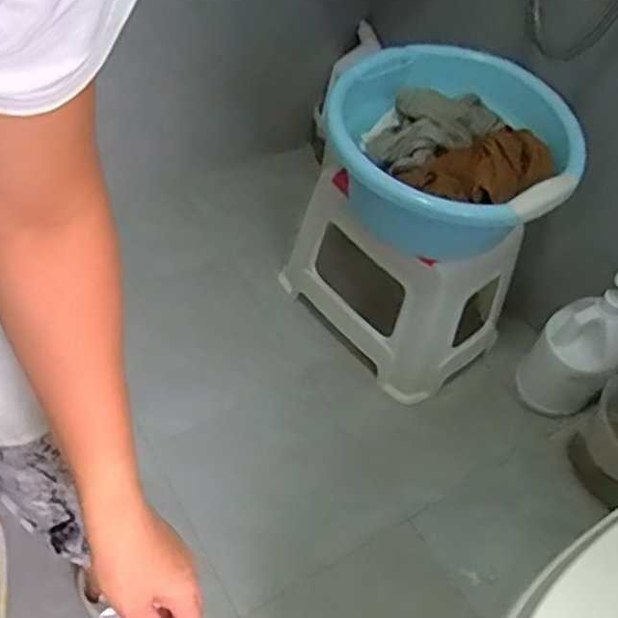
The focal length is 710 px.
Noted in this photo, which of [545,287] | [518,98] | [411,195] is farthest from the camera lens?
[545,287]

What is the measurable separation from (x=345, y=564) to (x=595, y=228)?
27.35 inches

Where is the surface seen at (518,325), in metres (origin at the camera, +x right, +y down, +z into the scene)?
(0.423, 0.034, 1.434)

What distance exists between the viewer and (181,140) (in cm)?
133.1

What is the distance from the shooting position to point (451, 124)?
1028mm

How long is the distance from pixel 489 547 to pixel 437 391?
26.7 cm

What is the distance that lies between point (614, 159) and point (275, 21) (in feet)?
2.327

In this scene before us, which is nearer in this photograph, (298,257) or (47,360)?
(47,360)

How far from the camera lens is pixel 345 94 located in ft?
3.203

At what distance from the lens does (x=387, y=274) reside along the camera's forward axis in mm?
1105

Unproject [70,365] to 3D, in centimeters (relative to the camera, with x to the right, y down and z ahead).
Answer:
(-13.8, 3.3, 40.5)

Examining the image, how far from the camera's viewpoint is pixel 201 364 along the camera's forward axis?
121.1cm

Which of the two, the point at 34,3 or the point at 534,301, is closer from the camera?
the point at 34,3

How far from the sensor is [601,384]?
3.668 feet

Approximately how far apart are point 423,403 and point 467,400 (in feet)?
0.256

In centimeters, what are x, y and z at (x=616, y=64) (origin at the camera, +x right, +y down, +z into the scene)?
(41.4, -32.9, 97.1)

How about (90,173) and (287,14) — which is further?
(287,14)

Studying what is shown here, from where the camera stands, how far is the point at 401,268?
1.073 m

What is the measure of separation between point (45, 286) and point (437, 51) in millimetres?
896

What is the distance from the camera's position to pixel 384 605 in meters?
1.018

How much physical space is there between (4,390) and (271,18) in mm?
1020

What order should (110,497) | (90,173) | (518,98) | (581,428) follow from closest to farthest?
1. (90,173)
2. (110,497)
3. (518,98)
4. (581,428)

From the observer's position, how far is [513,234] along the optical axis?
1.069m
